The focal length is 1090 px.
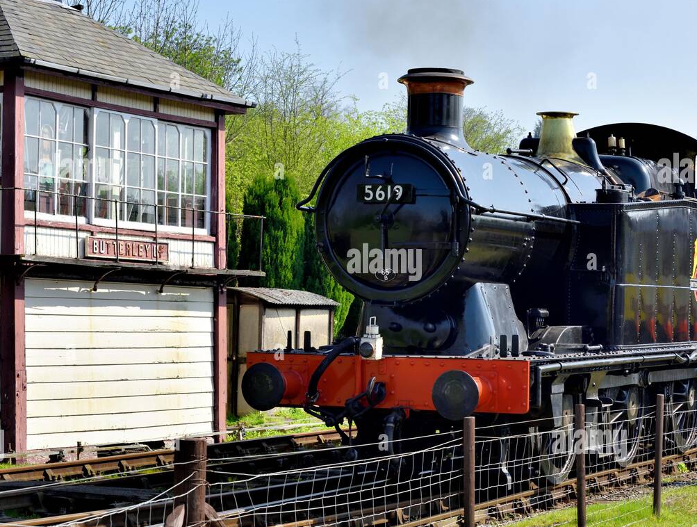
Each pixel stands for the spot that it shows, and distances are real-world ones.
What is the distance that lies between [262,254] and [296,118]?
13091 mm

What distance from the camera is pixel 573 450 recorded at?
415 inches

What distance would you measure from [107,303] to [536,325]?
6595 millimetres

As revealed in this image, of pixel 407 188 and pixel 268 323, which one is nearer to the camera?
pixel 407 188

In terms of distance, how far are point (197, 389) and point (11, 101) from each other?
4.97 meters

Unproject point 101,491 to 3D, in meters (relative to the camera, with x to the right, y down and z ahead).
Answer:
(-2.18, 2.01, 9.64)

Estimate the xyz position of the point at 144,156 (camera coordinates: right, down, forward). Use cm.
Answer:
(-291, -153, 1577)

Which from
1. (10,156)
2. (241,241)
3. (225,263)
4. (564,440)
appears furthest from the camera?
(241,241)

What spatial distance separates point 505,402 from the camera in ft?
29.7

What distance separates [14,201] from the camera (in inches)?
539

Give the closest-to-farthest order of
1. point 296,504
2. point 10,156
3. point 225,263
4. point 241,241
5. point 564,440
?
1. point 296,504
2. point 564,440
3. point 10,156
4. point 225,263
5. point 241,241

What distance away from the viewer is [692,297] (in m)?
12.6

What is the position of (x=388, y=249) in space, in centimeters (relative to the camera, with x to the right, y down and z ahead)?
(36, -13, 1004)

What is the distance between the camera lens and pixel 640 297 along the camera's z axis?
37.2 feet

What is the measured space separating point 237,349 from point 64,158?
4.60m

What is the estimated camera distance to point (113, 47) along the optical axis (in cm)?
1607

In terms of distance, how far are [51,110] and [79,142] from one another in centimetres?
59

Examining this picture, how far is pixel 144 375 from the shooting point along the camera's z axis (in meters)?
15.4

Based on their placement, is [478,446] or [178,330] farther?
[178,330]

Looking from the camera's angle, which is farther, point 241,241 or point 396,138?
point 241,241

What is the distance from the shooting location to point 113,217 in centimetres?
1526

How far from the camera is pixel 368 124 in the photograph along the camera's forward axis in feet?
128

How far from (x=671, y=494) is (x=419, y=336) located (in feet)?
9.23
